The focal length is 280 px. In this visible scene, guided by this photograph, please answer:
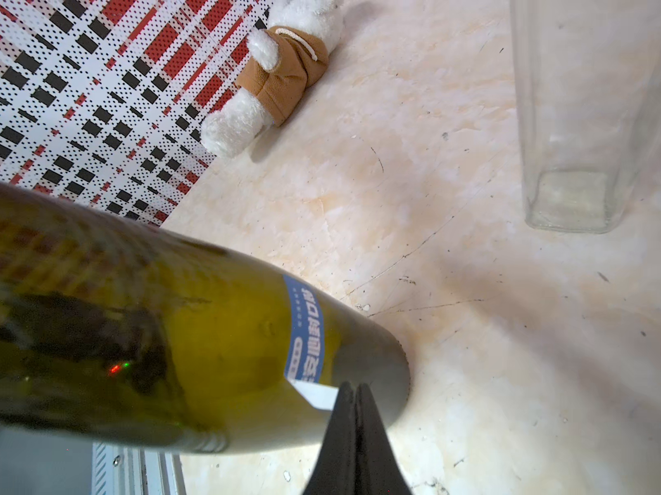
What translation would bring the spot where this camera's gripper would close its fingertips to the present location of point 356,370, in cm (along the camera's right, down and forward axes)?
(0.8, 0.9, 4.6)

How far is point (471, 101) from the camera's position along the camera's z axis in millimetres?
287

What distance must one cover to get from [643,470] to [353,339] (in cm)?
16.0

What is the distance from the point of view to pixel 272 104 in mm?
447

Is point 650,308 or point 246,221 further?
point 246,221

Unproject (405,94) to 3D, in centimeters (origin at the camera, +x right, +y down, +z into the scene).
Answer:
(9.7, -18.5, 35.1)

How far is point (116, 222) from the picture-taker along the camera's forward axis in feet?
0.284

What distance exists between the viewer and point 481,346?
19.4 cm

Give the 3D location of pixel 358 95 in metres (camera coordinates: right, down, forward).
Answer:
(0.043, -0.209, 0.406)

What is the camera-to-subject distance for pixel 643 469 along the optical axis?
133 mm

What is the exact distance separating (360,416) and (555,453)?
0.153 metres

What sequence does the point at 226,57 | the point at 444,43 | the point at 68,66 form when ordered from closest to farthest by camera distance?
1. the point at 444,43
2. the point at 68,66
3. the point at 226,57

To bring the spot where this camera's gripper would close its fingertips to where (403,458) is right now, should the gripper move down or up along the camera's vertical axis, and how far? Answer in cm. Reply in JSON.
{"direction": "down", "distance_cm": 8.9}

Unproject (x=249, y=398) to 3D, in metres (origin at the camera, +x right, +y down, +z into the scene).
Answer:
(-0.027, 0.048, 0.097)

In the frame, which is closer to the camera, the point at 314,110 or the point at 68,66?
the point at 314,110

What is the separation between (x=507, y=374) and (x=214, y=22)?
0.722 meters

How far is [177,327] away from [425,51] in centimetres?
42.6

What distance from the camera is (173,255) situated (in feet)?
0.300

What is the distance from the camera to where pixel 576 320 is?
0.559ft

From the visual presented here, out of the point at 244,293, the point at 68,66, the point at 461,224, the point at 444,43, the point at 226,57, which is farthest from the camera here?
the point at 226,57

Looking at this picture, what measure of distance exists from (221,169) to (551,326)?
1.850 ft

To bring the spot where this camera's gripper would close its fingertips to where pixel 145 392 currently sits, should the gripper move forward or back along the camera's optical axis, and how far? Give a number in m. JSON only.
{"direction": "back", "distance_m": 0.018}

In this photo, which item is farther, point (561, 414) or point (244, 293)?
point (561, 414)

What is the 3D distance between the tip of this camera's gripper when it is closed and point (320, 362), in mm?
24

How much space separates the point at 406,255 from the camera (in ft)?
0.844

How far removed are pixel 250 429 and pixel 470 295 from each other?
17.9 cm

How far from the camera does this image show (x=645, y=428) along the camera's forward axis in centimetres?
13.8
